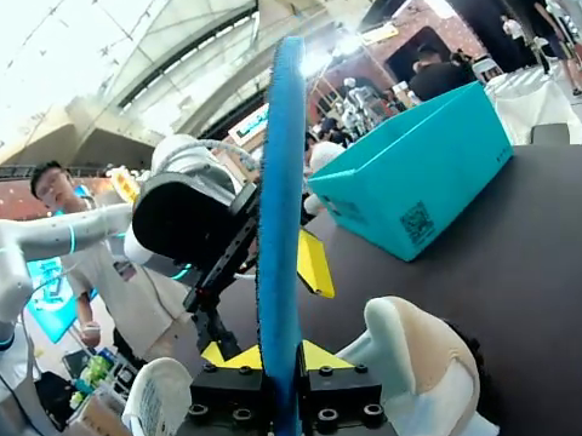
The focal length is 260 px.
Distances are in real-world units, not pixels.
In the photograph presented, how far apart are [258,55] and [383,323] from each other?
710.6 centimetres

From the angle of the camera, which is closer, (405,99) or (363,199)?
(363,199)

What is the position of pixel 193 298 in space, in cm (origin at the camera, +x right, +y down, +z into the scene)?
(-8.9, 7.1, 21.1)

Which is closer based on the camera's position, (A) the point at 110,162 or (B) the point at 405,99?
(B) the point at 405,99

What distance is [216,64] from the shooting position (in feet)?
17.95

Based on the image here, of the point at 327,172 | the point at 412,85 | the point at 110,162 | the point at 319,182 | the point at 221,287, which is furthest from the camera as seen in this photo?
the point at 110,162

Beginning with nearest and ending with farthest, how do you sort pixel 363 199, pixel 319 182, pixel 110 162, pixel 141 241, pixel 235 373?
pixel 235 373
pixel 141 241
pixel 363 199
pixel 319 182
pixel 110 162

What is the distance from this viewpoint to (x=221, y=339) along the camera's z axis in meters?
0.17

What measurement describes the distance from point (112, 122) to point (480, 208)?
640.1 centimetres

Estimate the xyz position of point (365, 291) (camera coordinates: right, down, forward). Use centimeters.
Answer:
(10.2, 9.8, 32.7)

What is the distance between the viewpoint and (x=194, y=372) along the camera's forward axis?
43.6cm

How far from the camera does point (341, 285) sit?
0.39 metres

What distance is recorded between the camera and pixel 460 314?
185mm

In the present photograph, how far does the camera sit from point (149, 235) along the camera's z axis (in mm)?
188

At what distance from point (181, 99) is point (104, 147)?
2.28m

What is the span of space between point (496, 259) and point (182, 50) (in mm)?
6372

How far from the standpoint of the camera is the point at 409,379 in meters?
0.08

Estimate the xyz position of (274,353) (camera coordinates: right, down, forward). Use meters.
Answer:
(-0.005, 0.043, 0.073)

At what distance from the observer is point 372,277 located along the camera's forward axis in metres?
0.34

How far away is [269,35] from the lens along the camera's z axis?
17.441 feet

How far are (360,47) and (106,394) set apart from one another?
7446 millimetres

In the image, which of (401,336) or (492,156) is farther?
(492,156)

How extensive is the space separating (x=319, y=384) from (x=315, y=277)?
0.08m
